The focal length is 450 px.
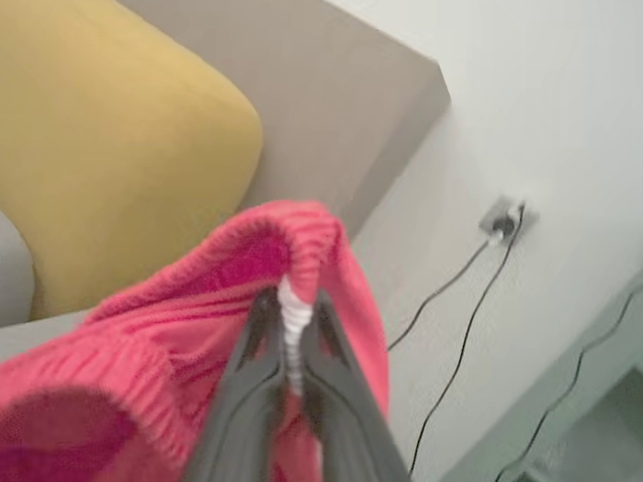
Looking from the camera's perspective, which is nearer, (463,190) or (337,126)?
(337,126)

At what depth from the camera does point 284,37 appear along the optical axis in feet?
2.942

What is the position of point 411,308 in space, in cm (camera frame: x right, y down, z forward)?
(21.8, 16.7, 111.2)

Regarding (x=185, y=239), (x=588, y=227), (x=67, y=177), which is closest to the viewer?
(x=67, y=177)

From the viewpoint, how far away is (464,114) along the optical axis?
1.066m

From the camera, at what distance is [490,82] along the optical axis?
3.437 feet

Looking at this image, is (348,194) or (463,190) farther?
(463,190)

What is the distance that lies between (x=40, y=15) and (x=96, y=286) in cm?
47.0

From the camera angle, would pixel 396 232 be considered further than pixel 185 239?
Yes

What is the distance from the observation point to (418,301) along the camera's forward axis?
110.7cm

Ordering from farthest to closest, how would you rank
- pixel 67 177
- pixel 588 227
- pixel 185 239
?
pixel 588 227
pixel 185 239
pixel 67 177

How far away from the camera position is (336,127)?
2.844 feet

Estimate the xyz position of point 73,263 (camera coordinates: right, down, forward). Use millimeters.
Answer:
(-388, 34, 674)

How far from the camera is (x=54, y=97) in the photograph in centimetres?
67.9

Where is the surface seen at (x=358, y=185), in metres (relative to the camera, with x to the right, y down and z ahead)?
(0.068, -0.104, 0.858)

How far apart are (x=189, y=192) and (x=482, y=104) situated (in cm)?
70.6

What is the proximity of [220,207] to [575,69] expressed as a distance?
0.803 metres

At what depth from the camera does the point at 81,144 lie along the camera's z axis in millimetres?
659

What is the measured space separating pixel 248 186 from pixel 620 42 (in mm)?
816

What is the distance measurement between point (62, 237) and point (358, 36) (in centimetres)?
62.7

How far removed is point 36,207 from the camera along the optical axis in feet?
2.253

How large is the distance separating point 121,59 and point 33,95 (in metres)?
0.161

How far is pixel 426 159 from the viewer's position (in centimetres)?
109.7
